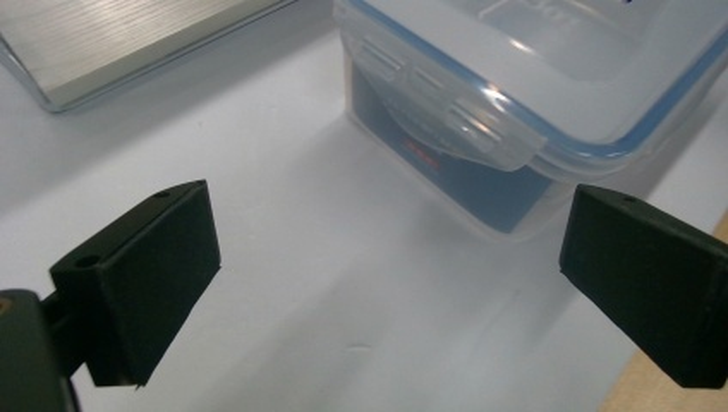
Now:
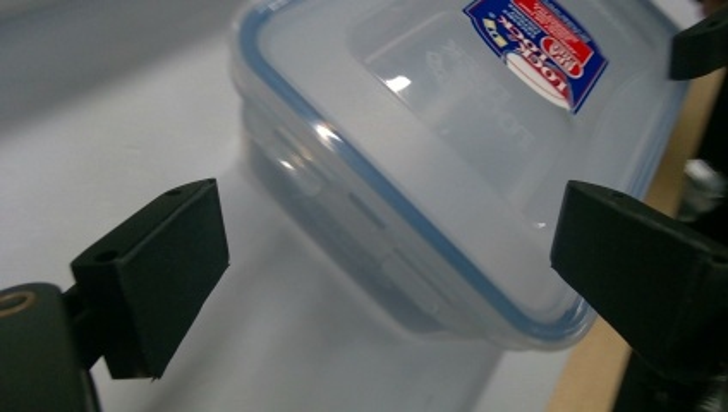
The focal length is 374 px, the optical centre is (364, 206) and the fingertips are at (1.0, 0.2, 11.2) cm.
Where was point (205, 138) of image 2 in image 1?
[321, 98]
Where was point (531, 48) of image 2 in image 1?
out of view
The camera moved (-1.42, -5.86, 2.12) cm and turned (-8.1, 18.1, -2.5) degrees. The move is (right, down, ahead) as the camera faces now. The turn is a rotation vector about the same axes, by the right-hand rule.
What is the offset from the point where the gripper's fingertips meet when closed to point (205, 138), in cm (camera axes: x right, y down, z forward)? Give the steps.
Same point in image 1: (321, 98)
Lens distortion: small
With the camera's turn undone = (321, 98) rotated by (8.1, -18.1, 2.5) degrees = (193, 19)
Shift in y = 19 - 138 = -119 px
Pixels from centre = 19 - 206 = -187 px
Depth = (focal length * move down - pixels from centre * move ahead) / shift = (374 * (-5.86) - (-187) * 2.12) / (-119) = (-2191.64 - (-396.44)) / (-119) = -1795.2 / (-119) = 15.1 cm
Right of the camera = (x - centre x) * depth / focal length = (205 - 364) * 15.1 / 374 = -6.4 cm
Down from the camera = (y - centre y) * depth / focal length = (138 - 206) * 15.1 / 374 = -2.7 cm
From the fingertips = (right, down, depth) - fingertips = (-6.4, -2.7, 15.1) - (1.0, 0.2, 11.2) = (-7.4, -2.9, 3.9) cm
Between the fingers? no
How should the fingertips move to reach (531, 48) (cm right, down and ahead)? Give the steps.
Same point in image 1: out of view, so can't triangulate
Depth by eye ≈ 14.2 cm
Right of the camera = (x - centre x) * depth / focal length = (531 - 364) * 14.2 / 374 = 6.3 cm
Down from the camera = (y - centre y) * depth / focal length = (48 - 206) * 14.2 / 374 = -6.0 cm
From the fingertips = (right, down, depth) - fingertips = (6.3, -6.0, 14.2) - (1.0, 0.2, 11.2) = (5.3, -6.2, 3.0) cm
Between the fingers? no
